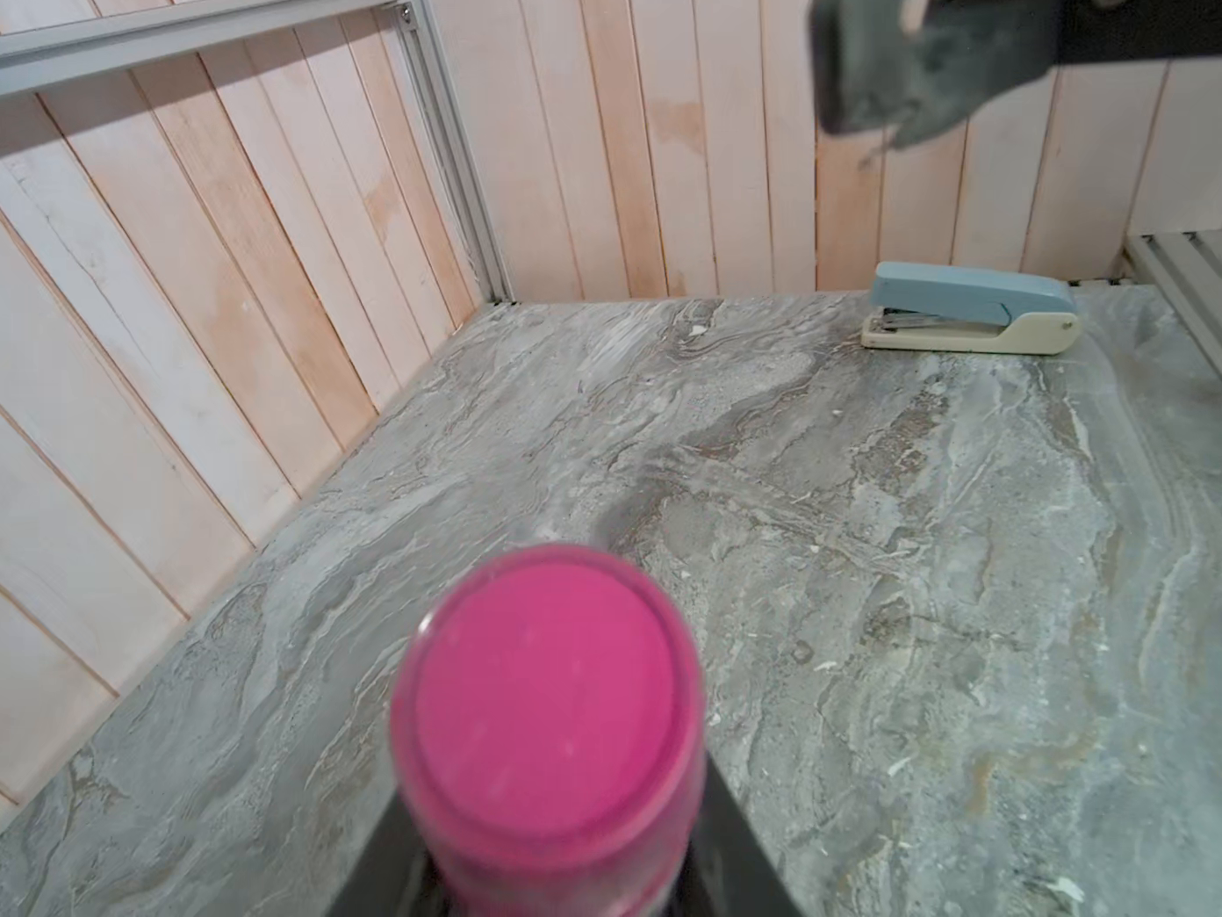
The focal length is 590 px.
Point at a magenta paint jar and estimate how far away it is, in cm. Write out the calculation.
Position in the image: (546, 699)
Opposite edges: (391, 731), (702, 731)
Size in the image = 702 - 391 = 311 px
Actual size ~ 3.2 cm
Distance = focal length * actual size / size in the image = 590 * 3.2 / 311 = 6.1 cm
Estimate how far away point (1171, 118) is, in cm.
50.0
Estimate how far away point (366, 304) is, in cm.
65.9
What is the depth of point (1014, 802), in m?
0.258
